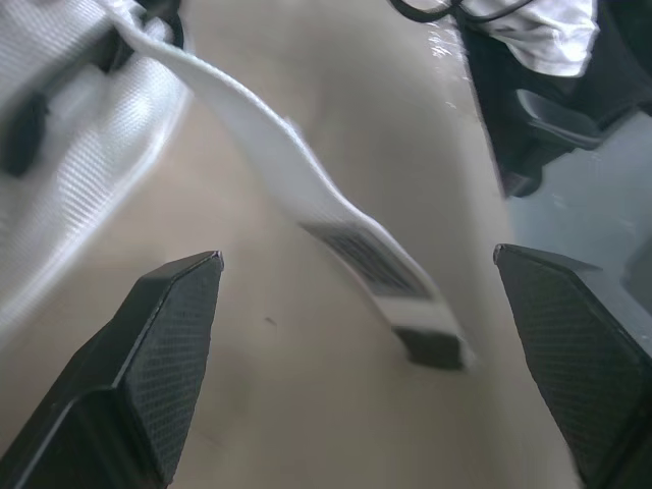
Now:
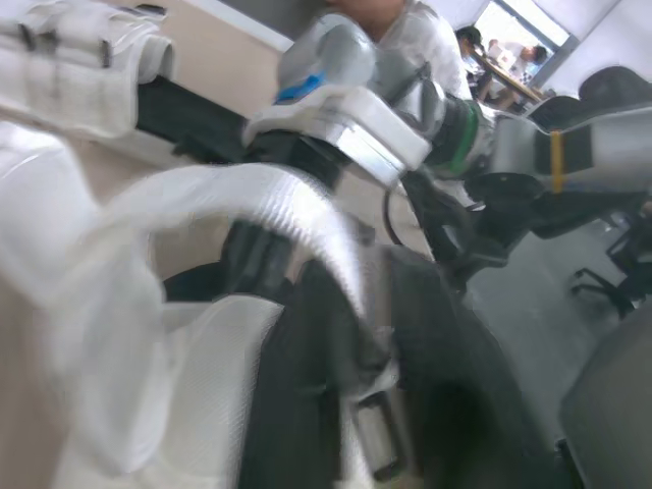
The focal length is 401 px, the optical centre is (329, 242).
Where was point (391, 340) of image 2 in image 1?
moved
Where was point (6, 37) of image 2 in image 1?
out of view
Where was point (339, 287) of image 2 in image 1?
moved
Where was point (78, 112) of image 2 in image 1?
out of view
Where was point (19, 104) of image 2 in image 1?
out of view
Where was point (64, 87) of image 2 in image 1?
out of view
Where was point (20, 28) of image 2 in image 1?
out of view
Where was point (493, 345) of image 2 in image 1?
on the gripper
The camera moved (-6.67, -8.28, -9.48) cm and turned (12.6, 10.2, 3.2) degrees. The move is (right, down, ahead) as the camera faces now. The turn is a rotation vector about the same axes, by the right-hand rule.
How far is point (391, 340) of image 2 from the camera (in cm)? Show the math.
Match in image 1: it moved, so can't triangulate
Estimated depth ≈ 6.5 cm
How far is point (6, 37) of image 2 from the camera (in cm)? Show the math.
Match in image 1: out of view, so can't triangulate
Estimated depth ≈ 25.0 cm
